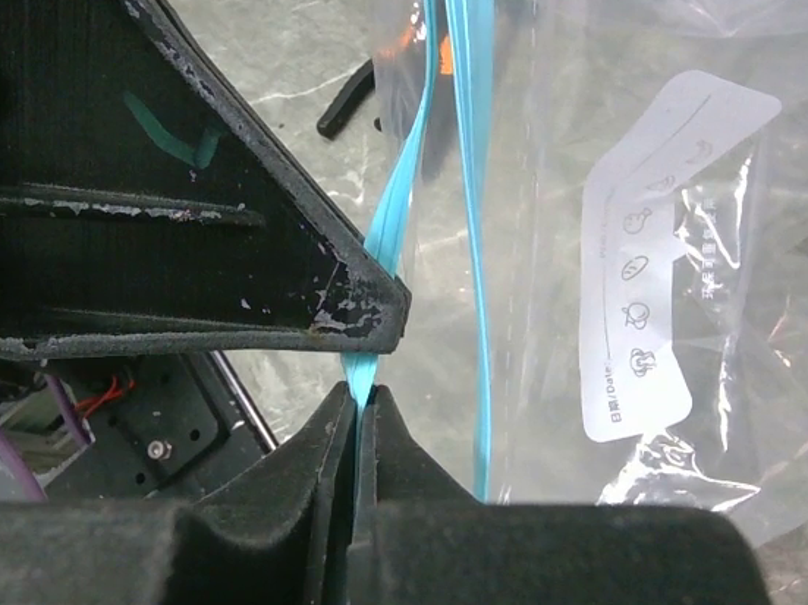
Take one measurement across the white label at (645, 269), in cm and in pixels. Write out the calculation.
Real size ≈ 19.8 cm
Endpoints: (595, 441), (704, 73)
Size in the image = √((704 − 595)² + (441 − 73)²) = 384 px
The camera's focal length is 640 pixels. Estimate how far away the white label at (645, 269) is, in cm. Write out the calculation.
Depth = focal length × real size ÷ size in the image = 640 × 19.8 ÷ 384 = 33.0 cm
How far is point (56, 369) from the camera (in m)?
0.379
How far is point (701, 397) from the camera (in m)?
0.289
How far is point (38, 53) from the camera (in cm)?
9.8
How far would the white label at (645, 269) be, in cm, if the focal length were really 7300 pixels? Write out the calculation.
Depth = focal length × real size ÷ size in the image = 7300 × 19.8 ÷ 384 = 376.4 cm
